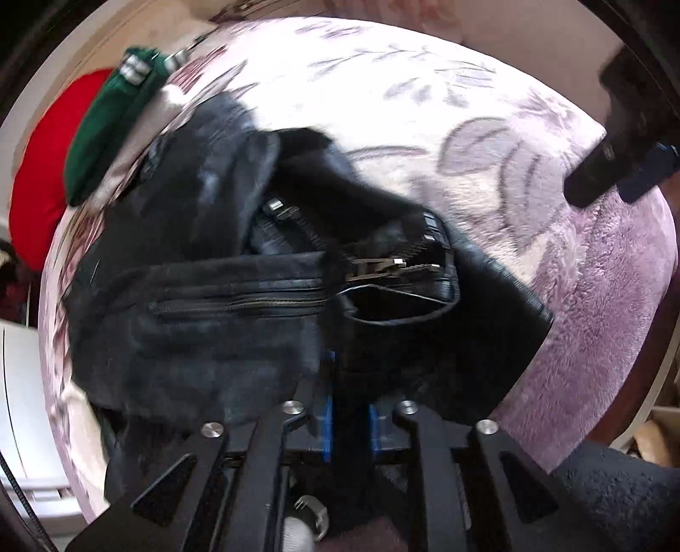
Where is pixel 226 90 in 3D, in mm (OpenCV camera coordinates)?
(-203, -349, 330)

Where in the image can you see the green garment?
[106, 128]

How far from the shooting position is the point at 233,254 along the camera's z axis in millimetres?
179

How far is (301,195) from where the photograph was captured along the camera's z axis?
178mm

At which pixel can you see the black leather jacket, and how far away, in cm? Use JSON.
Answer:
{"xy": [221, 297], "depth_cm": 15.5}

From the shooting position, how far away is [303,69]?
0.287 m

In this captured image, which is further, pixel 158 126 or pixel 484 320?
pixel 158 126

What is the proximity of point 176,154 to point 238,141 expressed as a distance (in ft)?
0.287

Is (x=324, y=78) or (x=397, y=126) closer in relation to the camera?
(x=397, y=126)

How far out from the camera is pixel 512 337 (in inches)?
3.78

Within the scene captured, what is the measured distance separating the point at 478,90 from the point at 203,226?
30.5 cm

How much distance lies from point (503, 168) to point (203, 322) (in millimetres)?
238

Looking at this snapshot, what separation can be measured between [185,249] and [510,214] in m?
0.250

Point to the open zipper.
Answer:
(395,268)

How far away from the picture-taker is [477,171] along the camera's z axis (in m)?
0.155

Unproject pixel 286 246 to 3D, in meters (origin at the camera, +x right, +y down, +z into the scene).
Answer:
(-0.037, -0.028, 0.173)

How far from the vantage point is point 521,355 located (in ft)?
0.306

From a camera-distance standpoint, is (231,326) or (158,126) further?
(158,126)

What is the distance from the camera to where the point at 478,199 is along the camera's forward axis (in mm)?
148

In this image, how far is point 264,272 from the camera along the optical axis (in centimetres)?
15.4
